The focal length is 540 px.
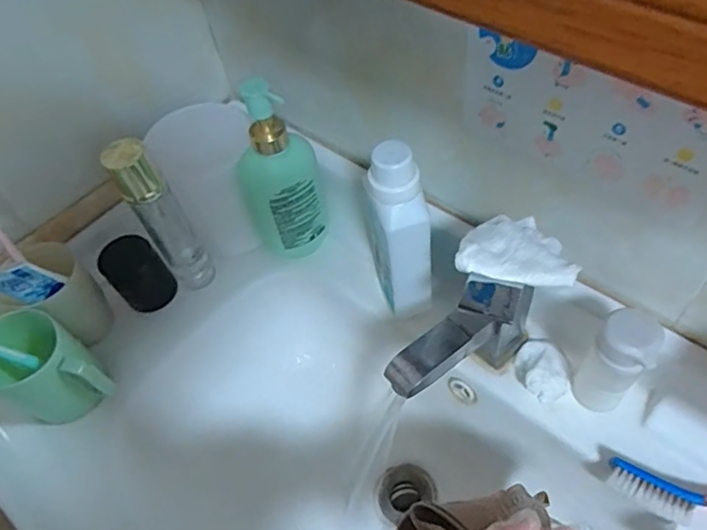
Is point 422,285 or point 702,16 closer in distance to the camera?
point 702,16

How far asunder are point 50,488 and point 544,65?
0.59 m

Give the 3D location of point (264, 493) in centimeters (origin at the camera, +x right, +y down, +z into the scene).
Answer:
(-9.7, 25.2, 60.3)

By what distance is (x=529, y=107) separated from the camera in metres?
0.42

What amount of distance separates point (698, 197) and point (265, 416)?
1.608ft

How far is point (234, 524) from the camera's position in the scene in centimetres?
58.2

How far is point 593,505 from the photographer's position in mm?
515

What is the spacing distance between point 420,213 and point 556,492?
32.7 centimetres

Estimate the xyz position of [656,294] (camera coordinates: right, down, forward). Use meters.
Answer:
(0.267, 0.026, 0.459)

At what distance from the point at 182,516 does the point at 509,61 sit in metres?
0.54

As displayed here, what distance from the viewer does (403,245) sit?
0.48 m

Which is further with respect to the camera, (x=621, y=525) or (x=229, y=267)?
(x=229, y=267)

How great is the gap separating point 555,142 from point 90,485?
0.55 metres

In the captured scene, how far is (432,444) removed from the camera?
0.62 meters

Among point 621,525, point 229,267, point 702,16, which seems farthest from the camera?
point 229,267

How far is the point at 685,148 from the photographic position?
1.149 ft

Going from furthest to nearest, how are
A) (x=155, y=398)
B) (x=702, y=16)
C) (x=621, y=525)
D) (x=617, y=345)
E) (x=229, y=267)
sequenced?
(x=229, y=267) > (x=155, y=398) > (x=621, y=525) > (x=617, y=345) > (x=702, y=16)

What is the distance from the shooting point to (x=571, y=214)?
18.34 inches

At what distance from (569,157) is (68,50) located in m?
0.65

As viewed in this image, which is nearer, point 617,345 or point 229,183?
point 617,345

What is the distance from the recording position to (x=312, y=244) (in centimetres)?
64.4

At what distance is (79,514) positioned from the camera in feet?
1.80

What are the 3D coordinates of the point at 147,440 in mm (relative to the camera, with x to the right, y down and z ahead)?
(-217, 186, 586)
